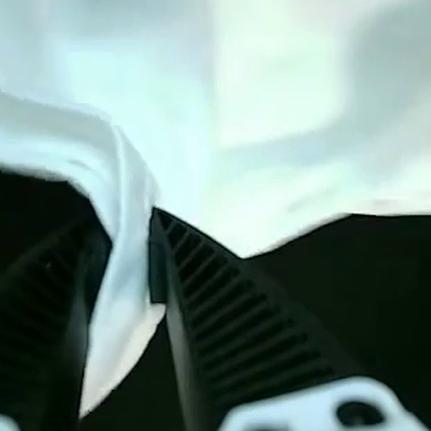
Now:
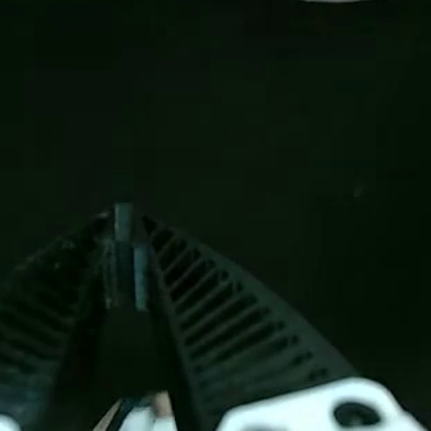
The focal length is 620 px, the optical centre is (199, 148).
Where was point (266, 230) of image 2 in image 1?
hidden
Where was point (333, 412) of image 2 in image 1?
on the gripper
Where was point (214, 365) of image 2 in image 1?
on the gripper
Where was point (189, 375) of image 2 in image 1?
on the gripper
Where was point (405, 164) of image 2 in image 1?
out of view
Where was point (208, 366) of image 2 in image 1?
on the gripper
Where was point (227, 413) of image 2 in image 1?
on the gripper
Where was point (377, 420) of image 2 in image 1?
on the gripper
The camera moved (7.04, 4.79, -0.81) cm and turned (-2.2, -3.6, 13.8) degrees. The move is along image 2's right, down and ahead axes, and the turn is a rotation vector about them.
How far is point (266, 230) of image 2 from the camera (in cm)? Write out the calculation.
Same point in image 1: hidden, so can't triangulate
Estimated depth ≈ 27.8 cm
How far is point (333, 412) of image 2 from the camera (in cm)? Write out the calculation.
Same point in image 1: it moves with the camera, so can't triangulate
Estimated depth ≈ 7.9 cm
